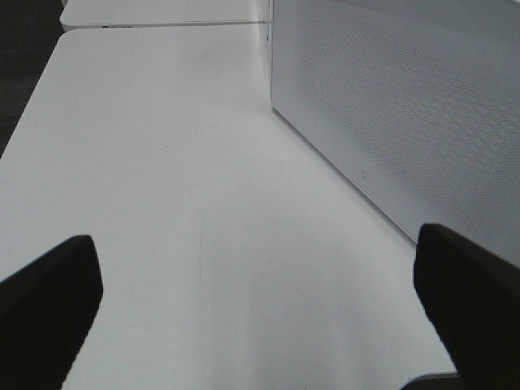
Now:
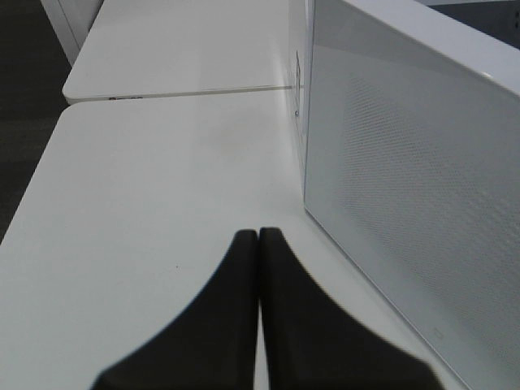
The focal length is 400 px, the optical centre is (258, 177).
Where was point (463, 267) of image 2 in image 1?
[377, 107]
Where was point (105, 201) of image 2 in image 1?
[102, 103]
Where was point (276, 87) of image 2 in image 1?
[251, 21]
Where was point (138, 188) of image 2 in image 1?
[130, 93]
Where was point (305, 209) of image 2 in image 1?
[272, 106]
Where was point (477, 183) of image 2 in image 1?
[382, 29]
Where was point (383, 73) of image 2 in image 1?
out of view
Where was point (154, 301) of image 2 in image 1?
[146, 169]
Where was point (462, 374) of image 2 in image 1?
[383, 208]
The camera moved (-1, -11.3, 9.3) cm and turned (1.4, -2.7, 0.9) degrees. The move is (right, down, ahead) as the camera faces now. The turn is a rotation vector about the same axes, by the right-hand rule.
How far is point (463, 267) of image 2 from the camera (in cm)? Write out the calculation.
In image 1: (377, 107)
Lens distortion: small
Without the rotation = (377, 107) rotated by (-1.4, 2.7, -0.9) degrees = (396, 114)
Disparity in y = 114 - 267 = -153 px
Pixels from centre = 114 - 177 = -63 px
Depth = (focal length * move down - pixels from centre * move ahead) / disparity = (400 * (-11.3) - (-63) * 9.3) / (-153) = (-4520 - (-585.9)) / (-153) = -3934.1 / (-153) = 25.7 cm
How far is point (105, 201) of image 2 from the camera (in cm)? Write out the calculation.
In image 1: (102, 103)
Lens distortion: small
Without the rotation = (102, 103) rotated by (-1.4, 2.7, -0.9) degrees = (123, 116)
Disparity in y = 116 - 201 = -85 px
Pixels from centre = 116 - 177 = -61 px
Depth = (focal length * move down - pixels from centre * move ahead) / disparity = (400 * (-11.3) - (-61) * 9.3) / (-85) = (-4520 - (-567.3)) / (-85) = -3952.7 / (-85) = 46.5 cm
